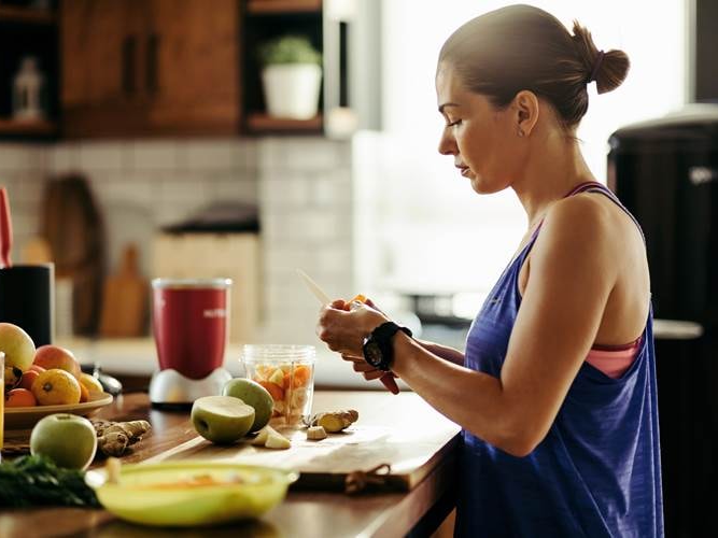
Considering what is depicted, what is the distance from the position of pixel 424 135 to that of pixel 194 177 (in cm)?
96

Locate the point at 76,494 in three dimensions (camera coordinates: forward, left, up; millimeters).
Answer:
(1507, 365, -292)

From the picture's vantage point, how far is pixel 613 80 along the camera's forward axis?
1.92m

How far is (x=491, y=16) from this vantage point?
1.84m

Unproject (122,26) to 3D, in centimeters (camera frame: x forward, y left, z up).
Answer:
(445, 90, 93)

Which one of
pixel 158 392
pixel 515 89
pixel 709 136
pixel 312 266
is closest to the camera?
pixel 515 89

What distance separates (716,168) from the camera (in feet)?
11.3

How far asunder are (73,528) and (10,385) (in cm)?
59

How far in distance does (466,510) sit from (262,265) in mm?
2717

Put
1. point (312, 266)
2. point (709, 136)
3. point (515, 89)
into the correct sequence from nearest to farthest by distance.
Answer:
point (515, 89)
point (709, 136)
point (312, 266)

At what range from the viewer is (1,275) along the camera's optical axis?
2393mm

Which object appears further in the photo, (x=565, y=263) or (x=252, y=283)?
(x=252, y=283)

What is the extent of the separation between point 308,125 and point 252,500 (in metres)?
3.01

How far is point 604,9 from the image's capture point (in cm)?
428

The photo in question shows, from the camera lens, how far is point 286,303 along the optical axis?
445 cm

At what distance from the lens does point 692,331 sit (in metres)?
3.46

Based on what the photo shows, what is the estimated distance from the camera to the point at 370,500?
1561mm

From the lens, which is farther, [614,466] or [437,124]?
[437,124]

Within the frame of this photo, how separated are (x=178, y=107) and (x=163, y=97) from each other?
76 mm

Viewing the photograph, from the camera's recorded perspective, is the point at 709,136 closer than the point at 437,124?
Yes

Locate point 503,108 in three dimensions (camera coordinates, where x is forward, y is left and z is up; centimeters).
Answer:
(183, -23, 25)

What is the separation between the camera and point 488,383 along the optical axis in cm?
168

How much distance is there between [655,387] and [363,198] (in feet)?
8.36
